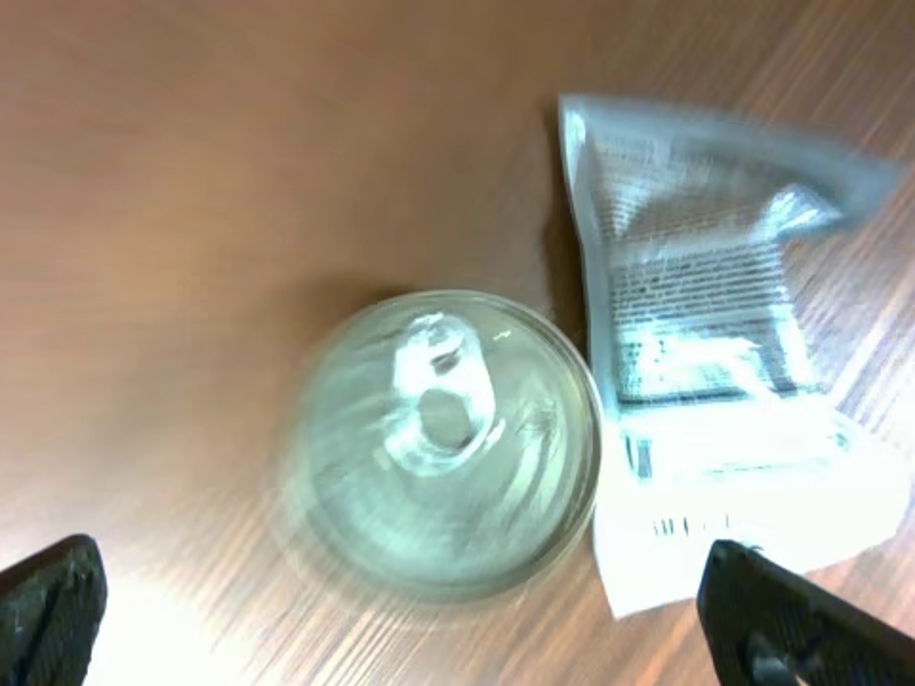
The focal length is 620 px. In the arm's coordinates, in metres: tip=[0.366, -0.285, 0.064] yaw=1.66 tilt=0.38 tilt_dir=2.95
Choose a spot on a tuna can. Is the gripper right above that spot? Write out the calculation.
Tuna can: pixel (448, 437)
Spot straight below the gripper: (372, 453)
Error right in the image ≈ 0.021 m
Error up in the image ≈ 0.005 m
Image right, in the arm's axes = (cos(yaw), sin(yaw)) = (cos(1.66), sin(1.66)) = (-0.089, 0.996)
Image up, in the arm's axes = (-sin(yaw), cos(yaw)) = (-0.996, -0.089)
Move = error right × image right + error up × image up = 0.021 × (-0.089, 0.996) + 0.005 × (-0.996, -0.089) = (-0.007, 0.020) m
Goal = tip + move = (0.366, -0.285) + (-0.007, 0.020) = (0.359, -0.265) m
Length of the move = √((-0.007)² + 0.020²) = 0.021 m
Lined up (within 0.02 m)? 0.021 ≥ 0.02, so no
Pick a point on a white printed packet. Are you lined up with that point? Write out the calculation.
White printed packet: pixel (736, 456)
Spot straight below the gripper: (372, 453)
Error right in the image ≈ 0.097 m
Error up in the image ≈ -0.001 m
Image right, in the arm's axes = (cos(yaw), sin(yaw)) = (cos(1.66), sin(1.66)) = (-0.089, 0.996)
Image up, in the arm's axes = (-sin(yaw), cos(yaw)) = (-0.996, -0.089)
Move = error right × image right + error up × image up = 0.097 × (-0.089, 0.996) + (-0.001) × (-0.996, -0.089) = (-0.008, 0.097) m
Goal = tip + move = (0.366, -0.285) + (-0.008, 0.097) = (0.358, -0.188) m
Length of the move = √((-0.008)² + 0.097²) = 0.097 m
Lined up (within 0.02 m)? 0.097 ≥ 0.02, so no
